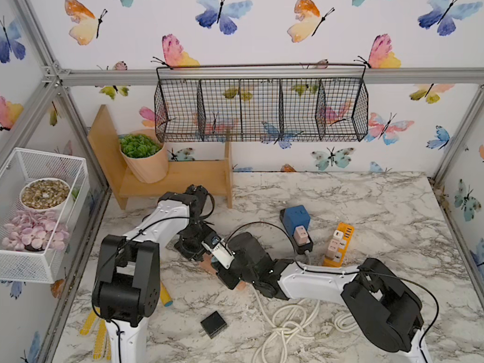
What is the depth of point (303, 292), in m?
0.679
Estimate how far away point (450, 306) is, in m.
0.937
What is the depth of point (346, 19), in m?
0.871
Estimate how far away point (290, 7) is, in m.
0.852
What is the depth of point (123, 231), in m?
1.091
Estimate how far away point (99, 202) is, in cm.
123.3
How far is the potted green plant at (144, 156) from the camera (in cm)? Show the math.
Endpoints: (120, 156), (168, 156)
Physical span: about 13.8 cm
Apparent span = 168 - 120 = 48 px
Focal length: about 350 px
Distance = focal length * physical span / apparent span = 350 * 13.8 / 48 = 100.6 cm
